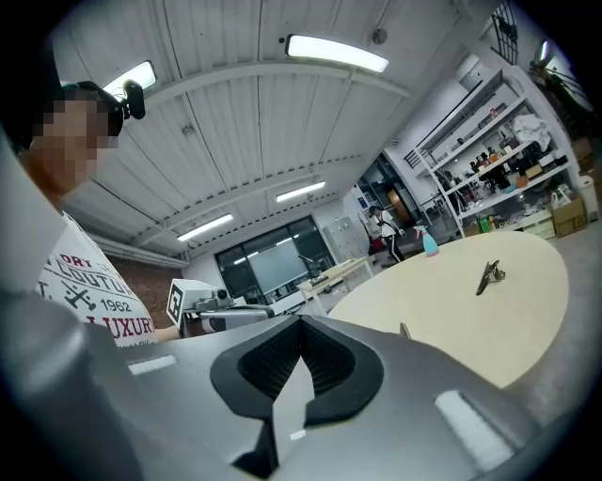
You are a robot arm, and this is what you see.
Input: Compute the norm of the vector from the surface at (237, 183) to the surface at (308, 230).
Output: around 2.8 meters
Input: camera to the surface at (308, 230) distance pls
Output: around 4.7 meters
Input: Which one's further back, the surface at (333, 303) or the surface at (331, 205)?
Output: the surface at (331, 205)
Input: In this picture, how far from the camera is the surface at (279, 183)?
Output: around 2.7 meters
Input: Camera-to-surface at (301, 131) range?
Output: around 1.9 meters
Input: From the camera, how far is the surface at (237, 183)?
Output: around 2.4 meters
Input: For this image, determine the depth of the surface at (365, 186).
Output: around 5.3 meters
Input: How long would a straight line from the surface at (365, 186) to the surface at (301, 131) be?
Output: around 4.3 meters
